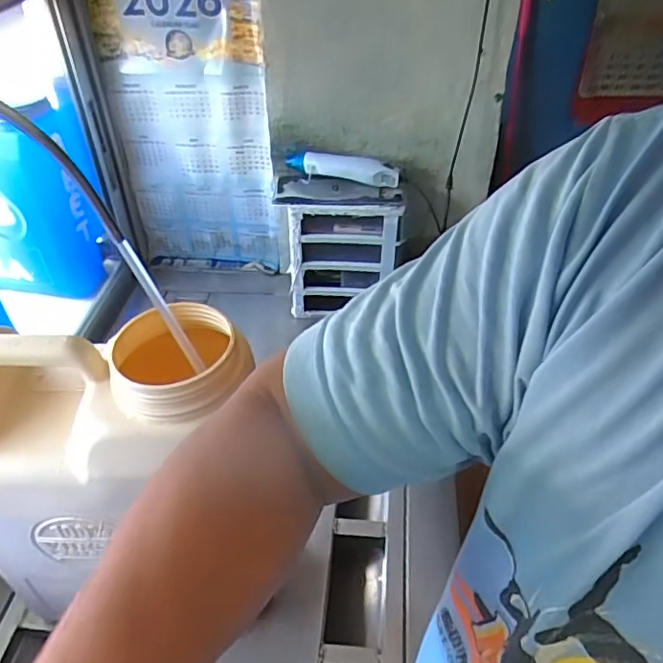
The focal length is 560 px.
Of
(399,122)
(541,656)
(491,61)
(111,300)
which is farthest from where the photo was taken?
(111,300)

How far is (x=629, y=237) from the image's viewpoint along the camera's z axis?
7.94 inches

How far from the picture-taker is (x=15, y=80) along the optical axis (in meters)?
1.093

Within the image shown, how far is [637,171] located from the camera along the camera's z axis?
206 millimetres

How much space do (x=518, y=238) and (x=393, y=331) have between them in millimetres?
72

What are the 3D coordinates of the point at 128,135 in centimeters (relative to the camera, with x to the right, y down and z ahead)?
(-43.5, -42.1, 120.2)

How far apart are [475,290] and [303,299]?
0.950 metres

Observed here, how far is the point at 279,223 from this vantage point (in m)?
1.301

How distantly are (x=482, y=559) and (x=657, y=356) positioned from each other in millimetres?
145

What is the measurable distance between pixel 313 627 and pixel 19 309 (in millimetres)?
1035

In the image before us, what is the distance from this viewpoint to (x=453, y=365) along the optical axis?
0.816ft

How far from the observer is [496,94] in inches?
42.18

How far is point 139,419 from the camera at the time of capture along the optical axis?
48.1 centimetres

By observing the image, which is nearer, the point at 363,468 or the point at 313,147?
the point at 363,468

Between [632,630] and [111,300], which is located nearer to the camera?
[632,630]

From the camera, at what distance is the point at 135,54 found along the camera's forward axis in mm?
1103

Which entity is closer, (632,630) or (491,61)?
(632,630)

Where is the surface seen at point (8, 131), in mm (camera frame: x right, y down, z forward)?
(-624, -386, 1077)

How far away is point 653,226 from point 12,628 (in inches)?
33.66

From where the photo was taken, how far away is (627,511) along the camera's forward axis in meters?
0.201

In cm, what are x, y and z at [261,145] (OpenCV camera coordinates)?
(-15.1, -39.8, 120.1)

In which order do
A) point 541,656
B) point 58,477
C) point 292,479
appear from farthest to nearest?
point 58,477
point 292,479
point 541,656

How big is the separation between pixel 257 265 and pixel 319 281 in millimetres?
258
